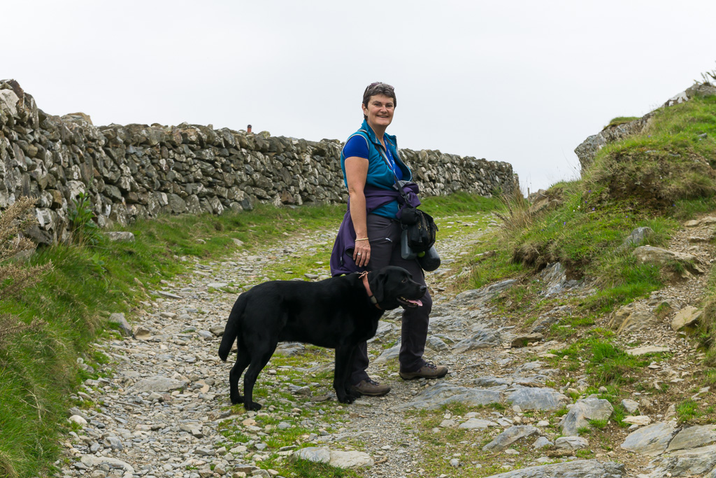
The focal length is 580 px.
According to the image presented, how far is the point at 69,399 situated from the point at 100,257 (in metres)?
3.82

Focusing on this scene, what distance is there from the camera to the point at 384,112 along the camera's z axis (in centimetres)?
441

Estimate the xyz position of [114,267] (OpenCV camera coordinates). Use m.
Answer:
(-3.15, 0.37, 7.55)

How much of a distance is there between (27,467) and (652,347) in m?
4.26

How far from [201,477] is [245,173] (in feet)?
36.3

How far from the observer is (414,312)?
4.74m

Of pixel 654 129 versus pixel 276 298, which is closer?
pixel 276 298

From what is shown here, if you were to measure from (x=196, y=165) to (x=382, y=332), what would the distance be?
303 inches

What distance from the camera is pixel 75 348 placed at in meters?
5.06

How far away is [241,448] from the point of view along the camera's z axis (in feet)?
12.4

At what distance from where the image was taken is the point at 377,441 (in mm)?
3869

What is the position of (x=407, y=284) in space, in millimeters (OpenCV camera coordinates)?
(373, 339, 4359)

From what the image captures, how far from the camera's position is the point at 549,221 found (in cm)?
816

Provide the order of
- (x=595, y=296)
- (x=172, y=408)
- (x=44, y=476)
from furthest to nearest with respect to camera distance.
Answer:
(x=595, y=296)
(x=172, y=408)
(x=44, y=476)

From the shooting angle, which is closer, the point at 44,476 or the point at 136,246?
the point at 44,476

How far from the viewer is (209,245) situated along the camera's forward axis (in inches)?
421

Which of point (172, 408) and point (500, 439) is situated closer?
point (500, 439)

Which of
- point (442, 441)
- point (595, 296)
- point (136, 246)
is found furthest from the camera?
point (136, 246)

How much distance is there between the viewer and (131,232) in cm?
959

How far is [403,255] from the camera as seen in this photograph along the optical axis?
14.9 feet

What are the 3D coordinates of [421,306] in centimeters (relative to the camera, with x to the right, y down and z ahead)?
(50, 53, 457)

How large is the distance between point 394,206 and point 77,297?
355 centimetres

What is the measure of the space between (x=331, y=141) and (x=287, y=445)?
47.2 ft
